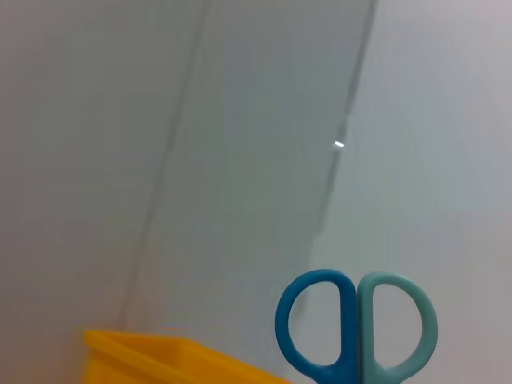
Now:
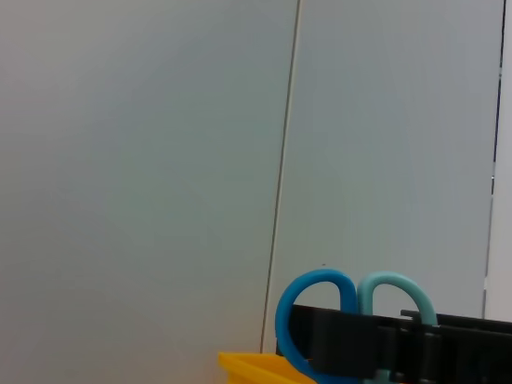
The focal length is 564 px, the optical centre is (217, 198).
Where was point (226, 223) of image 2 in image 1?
[109, 199]
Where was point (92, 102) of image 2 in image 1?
[1, 47]
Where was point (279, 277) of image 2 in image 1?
[145, 259]
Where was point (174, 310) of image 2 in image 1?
[43, 279]
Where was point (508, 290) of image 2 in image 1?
[320, 293]
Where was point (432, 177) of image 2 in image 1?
[284, 185]
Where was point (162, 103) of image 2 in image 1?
[71, 65]
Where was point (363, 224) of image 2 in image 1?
[224, 219]
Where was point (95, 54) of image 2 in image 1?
out of view
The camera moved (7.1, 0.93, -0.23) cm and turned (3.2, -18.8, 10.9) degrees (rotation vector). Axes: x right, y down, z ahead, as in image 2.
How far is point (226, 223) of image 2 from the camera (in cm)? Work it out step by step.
Same point in image 1: (109, 199)
Lens distortion: small
With the camera's turn undone = (109, 199) rotated by (-3.2, 18.8, -10.9) degrees = (300, 233)
Parallax in x = 300 - 226 = 74 px
Pixels from centre = 300 - 217 = 83 px
Depth = (focal length × move right - pixels from centre × move ahead) / parallax = (564 × 7.1 - 83 × (-0.23)) / 74 = (4004.4 - (-19.09)) / 74 = 4023.49 / 74 = 54.4 cm
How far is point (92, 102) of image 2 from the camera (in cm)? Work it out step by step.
Same point in image 1: (1, 47)
Lens distortion: small
With the camera's turn undone = (1, 47) rotated by (-3.2, 18.8, -10.9) degrees = (177, 113)
Parallax in x = 177 - 92 = 85 px
Pixels from centre = 177 - 217 = -40 px
Depth = (focal length × move right - pixels from centre × move ahead) / parallax = (564 × 7.1 - (-40) × (-0.23)) / 85 = (4004.4 - 9.2) / 85 = 3995.2 / 85 = 47.0 cm
